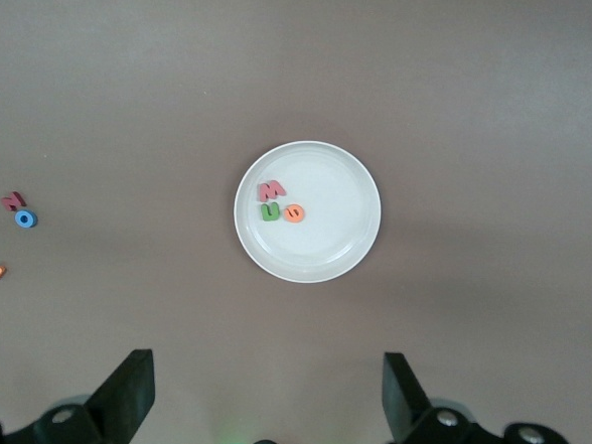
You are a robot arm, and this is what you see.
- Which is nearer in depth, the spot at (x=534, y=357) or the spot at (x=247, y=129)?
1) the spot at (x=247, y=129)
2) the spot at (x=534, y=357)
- 1
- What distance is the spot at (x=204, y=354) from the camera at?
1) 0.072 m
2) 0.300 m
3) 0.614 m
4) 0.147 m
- 3
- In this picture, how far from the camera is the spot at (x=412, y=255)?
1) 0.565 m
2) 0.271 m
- 1
